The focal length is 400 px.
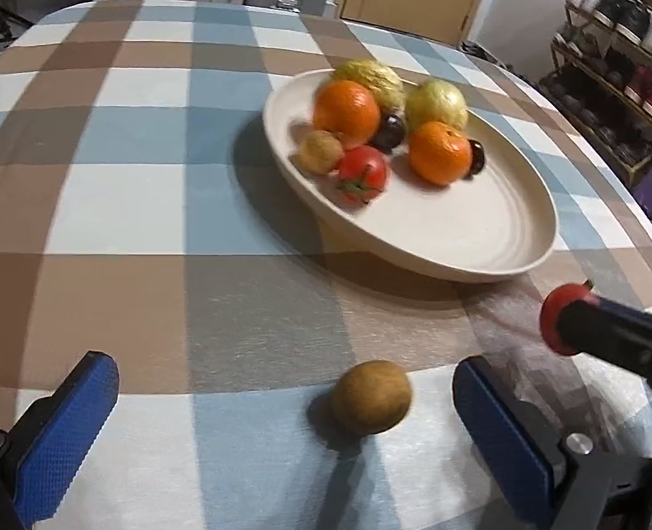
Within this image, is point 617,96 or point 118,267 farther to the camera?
point 617,96

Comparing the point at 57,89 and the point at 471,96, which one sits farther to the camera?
the point at 471,96

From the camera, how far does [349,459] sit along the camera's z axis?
134 millimetres

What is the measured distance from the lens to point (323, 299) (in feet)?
0.58

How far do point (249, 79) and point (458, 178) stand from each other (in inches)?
7.01

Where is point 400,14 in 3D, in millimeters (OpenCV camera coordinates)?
(491, -1500, 2067)

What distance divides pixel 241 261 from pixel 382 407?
9.0 centimetres

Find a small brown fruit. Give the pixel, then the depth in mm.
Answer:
[319, 152], 210 mm

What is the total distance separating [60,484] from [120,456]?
0.05 m

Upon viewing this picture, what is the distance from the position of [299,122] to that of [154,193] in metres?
0.11

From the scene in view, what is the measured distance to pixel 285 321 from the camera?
0.16 metres

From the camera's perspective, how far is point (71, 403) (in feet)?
0.25

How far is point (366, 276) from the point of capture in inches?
7.55

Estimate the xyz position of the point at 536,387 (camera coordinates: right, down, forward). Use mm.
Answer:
(107, 63, 176)

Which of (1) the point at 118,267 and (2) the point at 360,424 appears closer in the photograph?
(2) the point at 360,424

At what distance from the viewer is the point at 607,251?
0.28 meters

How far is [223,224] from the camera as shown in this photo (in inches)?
7.39

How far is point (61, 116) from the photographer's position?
0.679 feet
